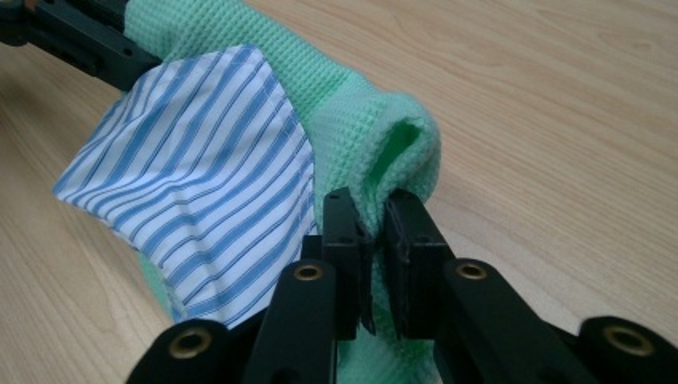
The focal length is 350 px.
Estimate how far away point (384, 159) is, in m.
0.10
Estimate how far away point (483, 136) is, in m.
0.18
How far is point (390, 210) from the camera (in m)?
0.09
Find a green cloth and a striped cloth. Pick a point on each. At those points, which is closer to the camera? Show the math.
Green cloth: at (370, 128), depth ≈ 9.5 cm
Striped cloth: at (189, 172), depth ≈ 14.0 cm
Depths: 9.5 < 14.0
Closer to the camera: green cloth
